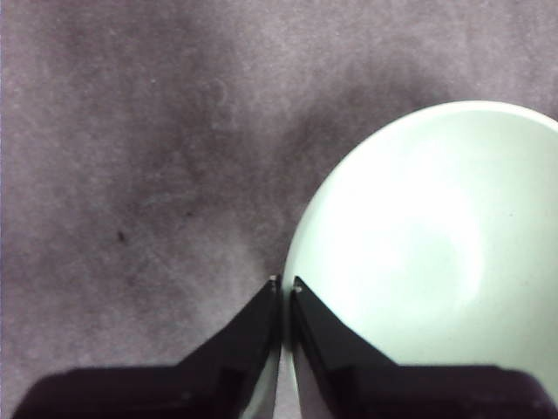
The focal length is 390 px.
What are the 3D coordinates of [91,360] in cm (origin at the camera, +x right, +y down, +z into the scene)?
(-8.0, 6.2, 16.5)

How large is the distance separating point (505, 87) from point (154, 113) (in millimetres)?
187

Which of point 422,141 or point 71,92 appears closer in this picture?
point 422,141

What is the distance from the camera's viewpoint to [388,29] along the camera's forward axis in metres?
0.206

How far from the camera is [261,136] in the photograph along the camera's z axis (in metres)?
0.187

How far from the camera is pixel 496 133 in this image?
0.469ft

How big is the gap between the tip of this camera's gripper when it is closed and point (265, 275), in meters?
0.052

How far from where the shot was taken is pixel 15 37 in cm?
16.4

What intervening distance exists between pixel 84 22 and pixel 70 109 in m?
0.039

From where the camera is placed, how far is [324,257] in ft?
0.501

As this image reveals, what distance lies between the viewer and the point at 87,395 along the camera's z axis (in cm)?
5.3

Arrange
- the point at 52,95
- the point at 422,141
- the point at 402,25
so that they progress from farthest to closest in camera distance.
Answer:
the point at 402,25, the point at 52,95, the point at 422,141

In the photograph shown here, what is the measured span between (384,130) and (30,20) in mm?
154

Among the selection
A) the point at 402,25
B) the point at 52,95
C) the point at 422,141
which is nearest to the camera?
the point at 422,141

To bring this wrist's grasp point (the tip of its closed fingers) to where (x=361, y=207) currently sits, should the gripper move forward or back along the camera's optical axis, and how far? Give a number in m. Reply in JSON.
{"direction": "forward", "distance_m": 0.028}

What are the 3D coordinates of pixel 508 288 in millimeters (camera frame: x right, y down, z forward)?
(96, 34, 171)

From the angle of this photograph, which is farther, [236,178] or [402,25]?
[402,25]

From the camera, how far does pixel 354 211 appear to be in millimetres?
159

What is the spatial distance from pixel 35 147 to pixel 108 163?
2.9 centimetres

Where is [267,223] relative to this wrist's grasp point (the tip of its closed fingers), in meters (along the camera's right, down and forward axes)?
(-0.008, -0.020, 0.052)

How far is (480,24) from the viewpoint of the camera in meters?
0.220

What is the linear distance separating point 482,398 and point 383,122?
166 mm

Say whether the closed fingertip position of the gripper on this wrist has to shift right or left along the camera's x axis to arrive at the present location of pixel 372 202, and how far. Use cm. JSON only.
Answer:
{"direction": "right", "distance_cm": 3.6}

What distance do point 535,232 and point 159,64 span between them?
176mm

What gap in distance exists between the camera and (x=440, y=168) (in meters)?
0.160

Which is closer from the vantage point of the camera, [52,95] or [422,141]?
[422,141]

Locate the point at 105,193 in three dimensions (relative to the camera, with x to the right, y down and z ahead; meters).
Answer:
(-0.076, -0.007, 0.169)
